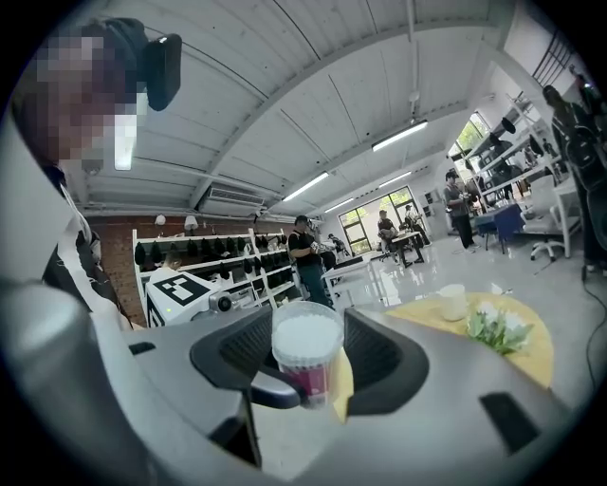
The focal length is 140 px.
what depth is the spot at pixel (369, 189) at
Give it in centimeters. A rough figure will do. Roughly 460 centimeters.
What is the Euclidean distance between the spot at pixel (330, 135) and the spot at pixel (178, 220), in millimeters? Roughly 3157 millimeters.
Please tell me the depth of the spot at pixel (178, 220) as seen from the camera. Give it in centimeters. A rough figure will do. Roughly 213 centimeters.
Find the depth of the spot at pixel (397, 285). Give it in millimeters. Roughly 2412 millimeters.
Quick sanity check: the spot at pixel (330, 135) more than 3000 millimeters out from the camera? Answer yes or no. No.
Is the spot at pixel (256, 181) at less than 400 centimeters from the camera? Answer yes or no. Yes.
